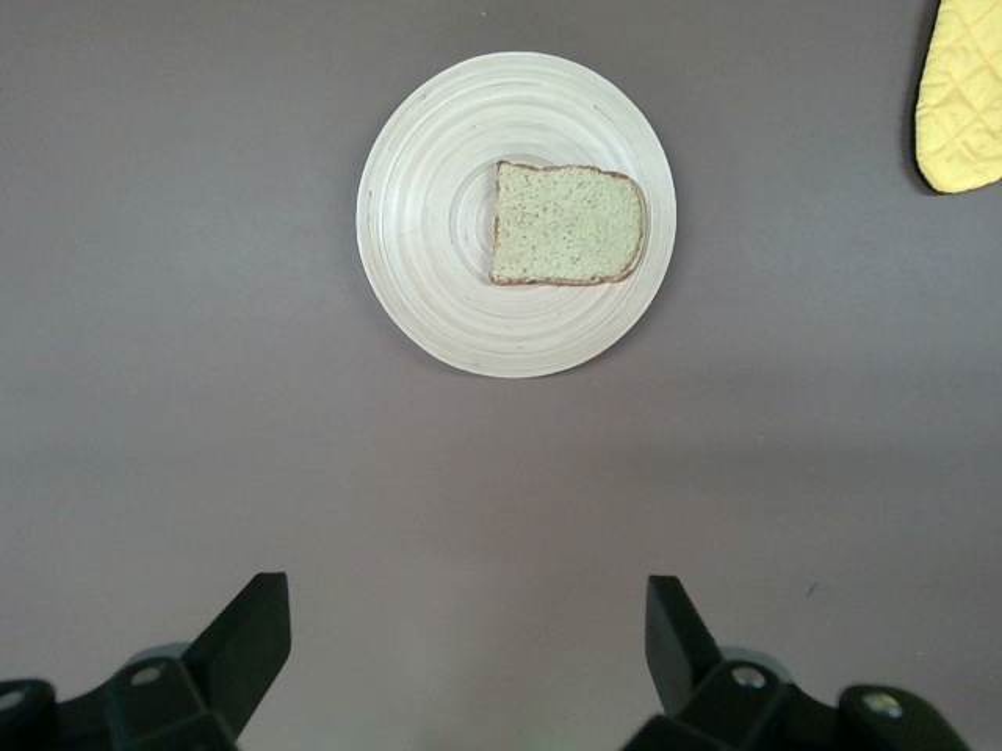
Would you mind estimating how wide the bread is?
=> 6 inches
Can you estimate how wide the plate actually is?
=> 12 inches
